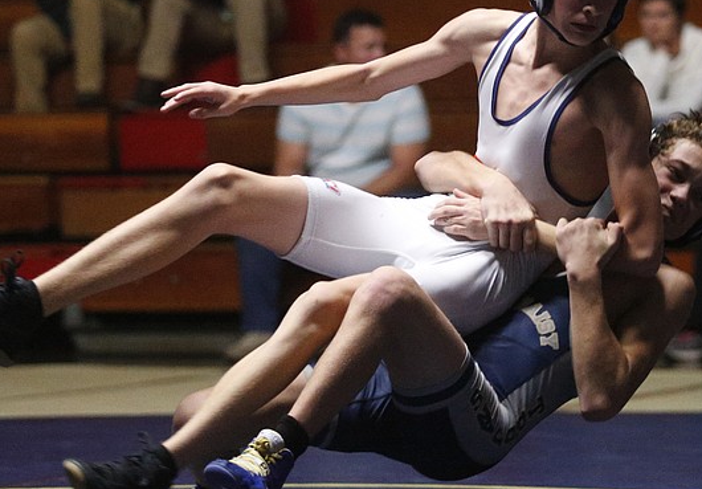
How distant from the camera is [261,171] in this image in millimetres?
12733

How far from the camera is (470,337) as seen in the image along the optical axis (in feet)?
20.2

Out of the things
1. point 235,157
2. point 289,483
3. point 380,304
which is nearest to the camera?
point 380,304

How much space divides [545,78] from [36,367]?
6.29 metres

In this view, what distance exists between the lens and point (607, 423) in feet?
28.9

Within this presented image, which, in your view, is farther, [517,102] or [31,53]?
[31,53]

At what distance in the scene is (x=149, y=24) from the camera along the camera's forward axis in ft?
45.3

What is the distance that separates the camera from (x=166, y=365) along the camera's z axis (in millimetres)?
12085

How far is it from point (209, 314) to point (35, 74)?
3.90ft

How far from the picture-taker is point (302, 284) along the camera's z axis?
12104mm

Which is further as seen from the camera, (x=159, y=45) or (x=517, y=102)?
(x=159, y=45)

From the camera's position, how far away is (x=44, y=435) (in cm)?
857

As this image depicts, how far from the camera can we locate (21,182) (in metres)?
12.8

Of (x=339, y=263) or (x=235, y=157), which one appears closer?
(x=339, y=263)

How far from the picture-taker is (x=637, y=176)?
5721 mm

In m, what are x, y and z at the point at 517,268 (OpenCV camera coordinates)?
(0.28, 0.04, 6.07)

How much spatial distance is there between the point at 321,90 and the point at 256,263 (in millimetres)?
5419

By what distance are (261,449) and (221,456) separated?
0.32 m

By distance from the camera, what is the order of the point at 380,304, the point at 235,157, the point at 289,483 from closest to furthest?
1. the point at 380,304
2. the point at 289,483
3. the point at 235,157

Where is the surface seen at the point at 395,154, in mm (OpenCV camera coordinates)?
(145, -295, 11661)

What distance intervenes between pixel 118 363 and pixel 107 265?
644 centimetres

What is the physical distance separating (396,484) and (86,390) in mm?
3603

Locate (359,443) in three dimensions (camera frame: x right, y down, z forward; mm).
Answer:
(14, 333, 5977)
